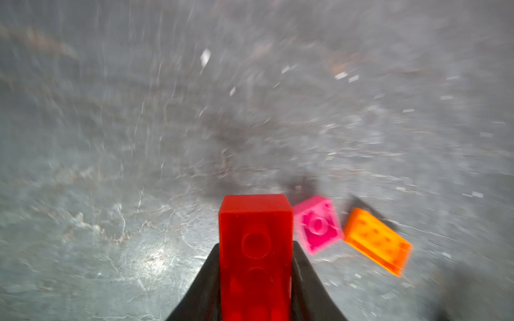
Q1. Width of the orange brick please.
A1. Roughly 31 millimeters

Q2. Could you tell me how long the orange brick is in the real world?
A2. Roughly 66 millimeters

